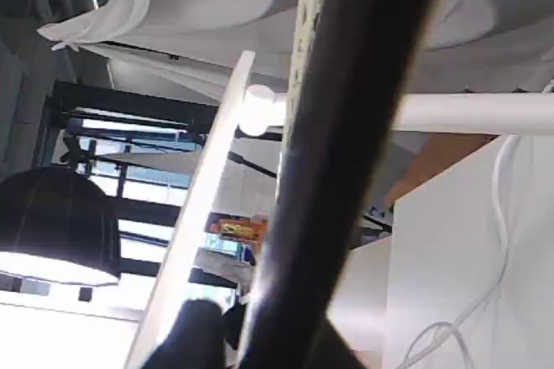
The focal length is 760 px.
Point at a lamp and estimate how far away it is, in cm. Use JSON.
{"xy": [42, 233], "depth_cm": 350.6}
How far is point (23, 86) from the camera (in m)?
6.235
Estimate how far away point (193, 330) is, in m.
0.101
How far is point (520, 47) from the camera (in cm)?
233.5
